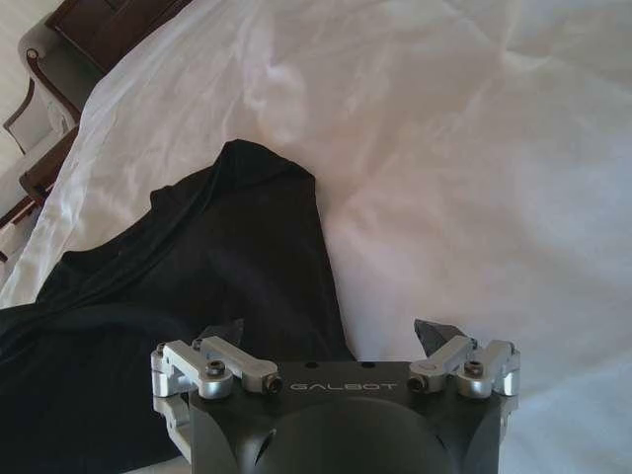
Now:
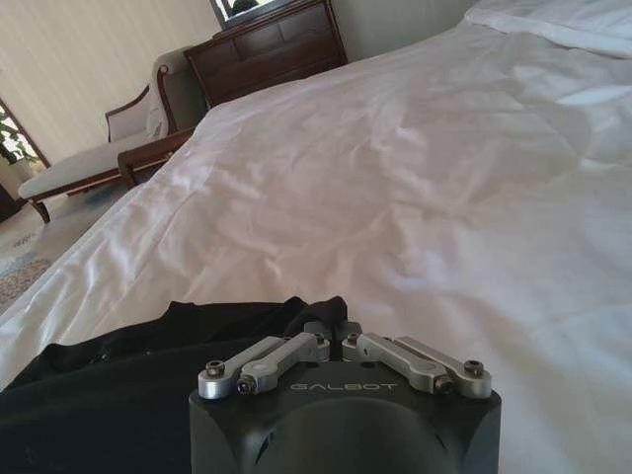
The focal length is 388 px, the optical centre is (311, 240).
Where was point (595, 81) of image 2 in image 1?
out of view
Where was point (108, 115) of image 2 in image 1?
[6, 125]
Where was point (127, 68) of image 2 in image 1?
out of view
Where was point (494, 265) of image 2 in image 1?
[404, 300]
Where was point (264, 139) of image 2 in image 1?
[137, 126]
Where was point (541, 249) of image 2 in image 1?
[464, 260]
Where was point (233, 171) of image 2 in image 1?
[109, 186]
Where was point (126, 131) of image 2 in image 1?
[35, 137]
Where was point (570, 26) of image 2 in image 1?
out of view
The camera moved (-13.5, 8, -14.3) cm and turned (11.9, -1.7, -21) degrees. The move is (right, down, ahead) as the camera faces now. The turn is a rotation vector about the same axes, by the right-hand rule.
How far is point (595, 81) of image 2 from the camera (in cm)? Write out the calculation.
Match in image 1: out of view, so can't triangulate
Depth ≈ 59.1 cm
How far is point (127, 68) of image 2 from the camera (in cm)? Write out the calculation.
Match in image 1: out of view, so can't triangulate
Depth ≈ 346.8 cm
